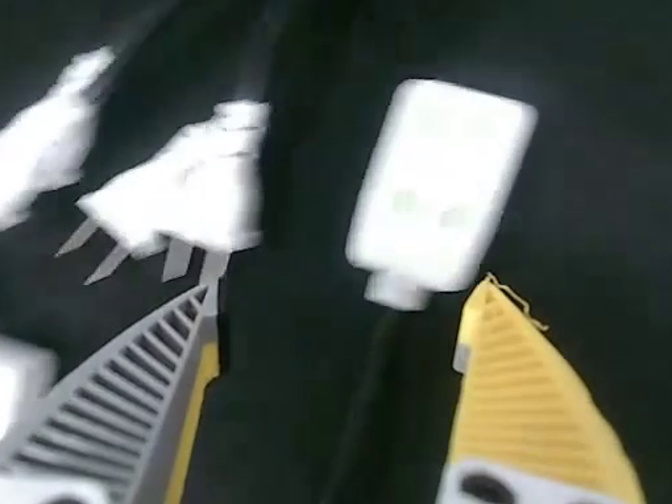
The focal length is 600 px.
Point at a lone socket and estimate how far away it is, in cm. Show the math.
Pixel: (440, 184)
Opposite edges: (394, 307), (472, 89)
Span in the image = √((472 - 394)² + (307 - 89)²) = 232 px
Physical span ≈ 6.2 cm
Depth = focal length × physical span / span in the image = 600 × 6.2 / 232 = 16.0 cm
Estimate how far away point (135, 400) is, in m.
0.093
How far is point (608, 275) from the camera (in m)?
0.159
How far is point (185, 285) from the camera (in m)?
0.179
